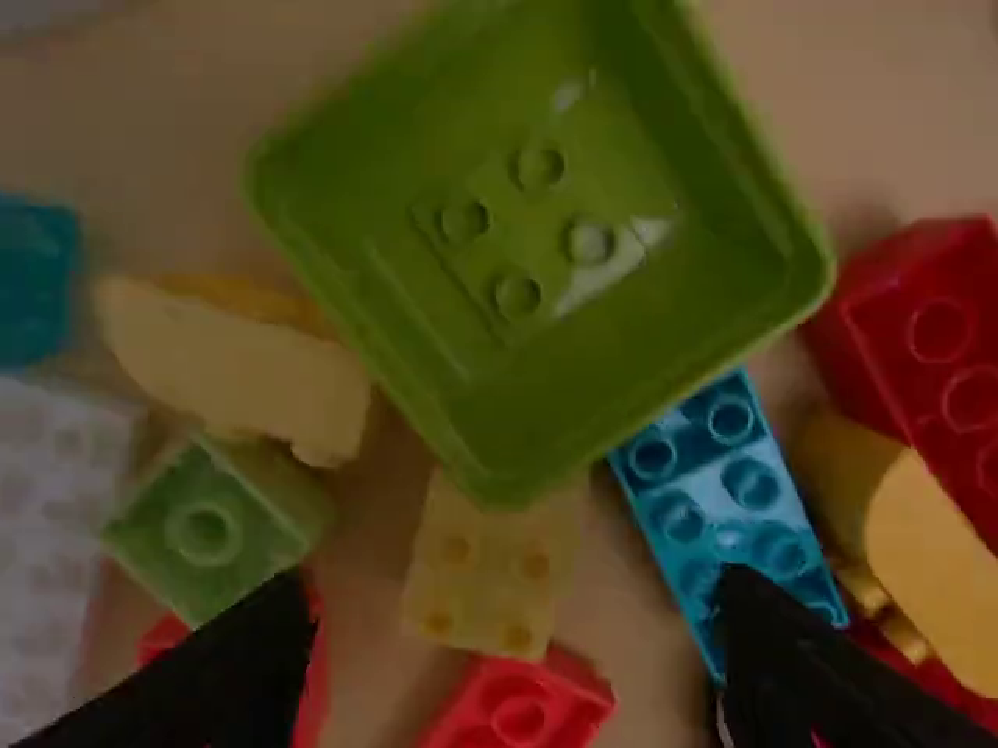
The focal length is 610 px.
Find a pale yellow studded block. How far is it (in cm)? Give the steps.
Location: (498, 568)
Edges: (415, 536), (569, 569)
Span in pixels = sqrt((569 - 415)**2 + (569 - 536)**2) = 157 px
True span ~ 3.3 cm
Distance = focal length * true span / span in pixels = 610 * 3.3 / 157 = 12.8 cm
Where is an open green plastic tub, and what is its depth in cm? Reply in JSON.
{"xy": [538, 250], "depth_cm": 10.9}
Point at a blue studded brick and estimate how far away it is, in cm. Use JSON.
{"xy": [725, 499], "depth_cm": 12.5}
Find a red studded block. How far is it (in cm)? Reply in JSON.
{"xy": [524, 702], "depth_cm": 14.2}
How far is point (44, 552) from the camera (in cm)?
13.8
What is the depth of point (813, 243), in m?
0.087
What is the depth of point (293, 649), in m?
0.088
